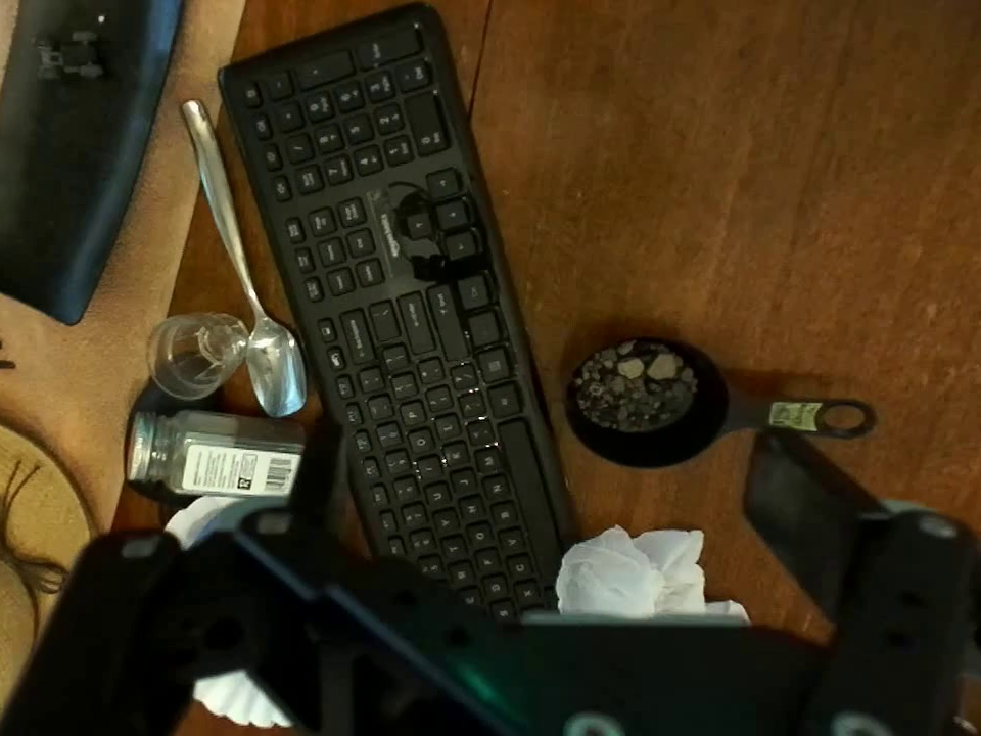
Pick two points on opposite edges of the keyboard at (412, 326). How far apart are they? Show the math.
Real size ≈ 13.7 cm
Edge pixels: (307, 359), (513, 295)
Size in the image = sqrt((513 - 307)^2 + (359 - 295)^2) = 216 px
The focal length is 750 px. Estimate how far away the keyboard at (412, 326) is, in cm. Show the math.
Distance from the camera = focal length * real size / size in the image = 750 * 13.7 / 216 = 47.6 cm
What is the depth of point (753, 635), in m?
0.095
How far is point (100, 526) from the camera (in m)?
0.557
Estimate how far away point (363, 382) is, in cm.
47.9
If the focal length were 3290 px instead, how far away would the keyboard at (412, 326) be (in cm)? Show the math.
Distance from the camera = focal length * real size / size in the image = 3290 * 13.7 / 216 = 208.7 cm
